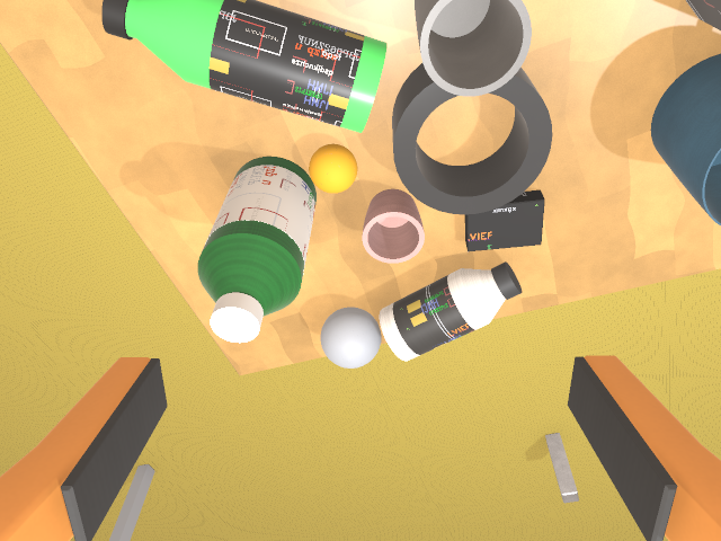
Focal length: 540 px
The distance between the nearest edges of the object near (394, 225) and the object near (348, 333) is 0.076m.
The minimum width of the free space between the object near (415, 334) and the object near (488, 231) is 0.012m.
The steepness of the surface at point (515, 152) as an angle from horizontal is 90°.
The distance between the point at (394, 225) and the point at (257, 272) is 0.160m.
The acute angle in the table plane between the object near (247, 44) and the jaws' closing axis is 17°.
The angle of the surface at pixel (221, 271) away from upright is 36°.
